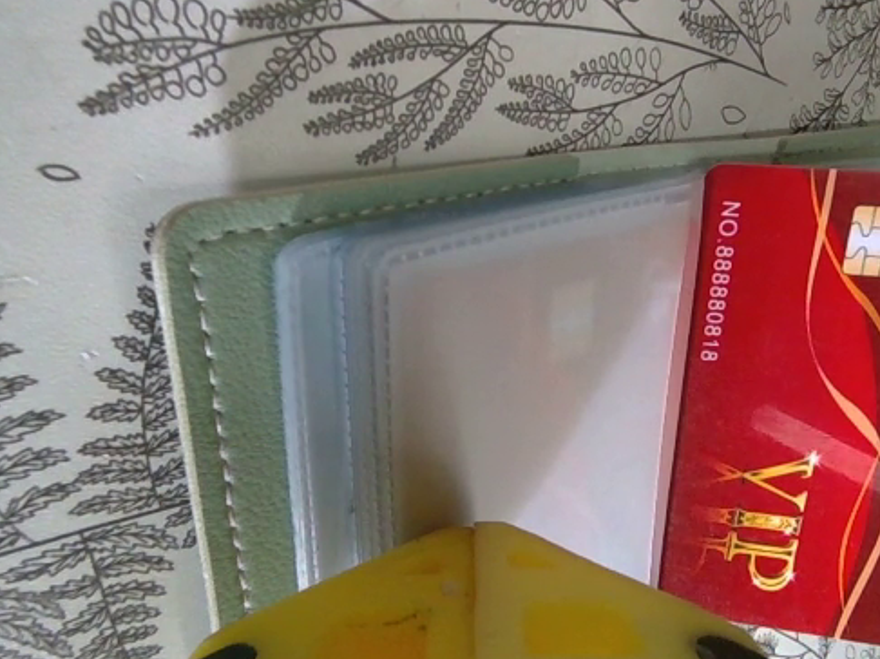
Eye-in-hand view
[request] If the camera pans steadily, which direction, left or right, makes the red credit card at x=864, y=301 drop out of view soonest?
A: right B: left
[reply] B
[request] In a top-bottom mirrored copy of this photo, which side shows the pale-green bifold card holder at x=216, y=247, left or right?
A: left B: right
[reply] A
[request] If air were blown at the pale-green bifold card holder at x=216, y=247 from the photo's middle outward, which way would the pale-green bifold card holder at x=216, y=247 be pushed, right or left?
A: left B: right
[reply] A
